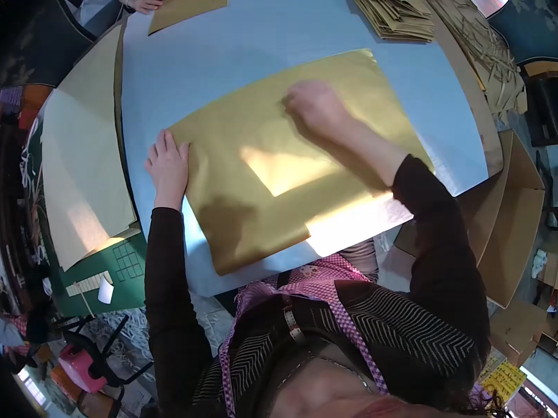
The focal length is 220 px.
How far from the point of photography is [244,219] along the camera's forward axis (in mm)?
402

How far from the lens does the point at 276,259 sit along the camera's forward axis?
42.0 centimetres

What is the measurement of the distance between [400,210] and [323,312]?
29.3cm

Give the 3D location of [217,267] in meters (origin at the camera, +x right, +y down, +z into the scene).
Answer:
(-0.120, 0.112, 0.394)

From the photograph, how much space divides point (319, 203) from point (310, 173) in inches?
2.33

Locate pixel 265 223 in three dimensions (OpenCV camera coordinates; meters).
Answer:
(-0.026, 0.026, 0.402)

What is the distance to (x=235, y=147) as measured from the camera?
0.40 m

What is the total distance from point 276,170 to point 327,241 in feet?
0.56

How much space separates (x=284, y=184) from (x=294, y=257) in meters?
0.14

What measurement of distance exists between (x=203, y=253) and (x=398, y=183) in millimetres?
391

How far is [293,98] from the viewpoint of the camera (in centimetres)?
32.0

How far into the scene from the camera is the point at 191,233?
420mm

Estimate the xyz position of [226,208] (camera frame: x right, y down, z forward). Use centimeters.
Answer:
(-10.2, 0.0, 40.7)

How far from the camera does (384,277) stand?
983mm

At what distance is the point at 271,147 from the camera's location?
1.306 feet

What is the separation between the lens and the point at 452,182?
40.1 cm

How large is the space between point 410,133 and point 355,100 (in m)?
0.14

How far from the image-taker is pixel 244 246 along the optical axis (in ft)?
1.29
